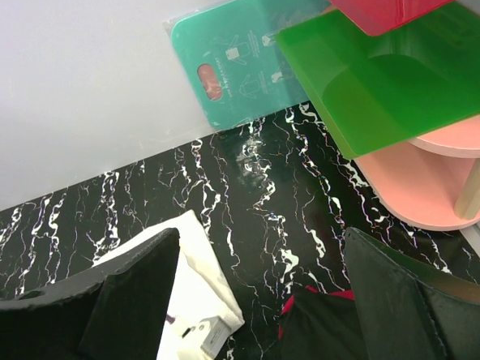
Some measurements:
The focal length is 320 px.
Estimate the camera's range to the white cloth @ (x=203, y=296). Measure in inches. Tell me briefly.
Roughly 18.1in from the viewpoint.

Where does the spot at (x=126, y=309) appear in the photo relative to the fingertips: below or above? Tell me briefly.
The spot at (x=126, y=309) appears below the fingertips in the photo.

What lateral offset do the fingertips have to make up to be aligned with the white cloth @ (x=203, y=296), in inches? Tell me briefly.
I'd say 3.3in left.

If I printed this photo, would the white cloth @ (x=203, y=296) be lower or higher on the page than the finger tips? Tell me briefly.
The white cloth @ (x=203, y=296) is lower in the photo.

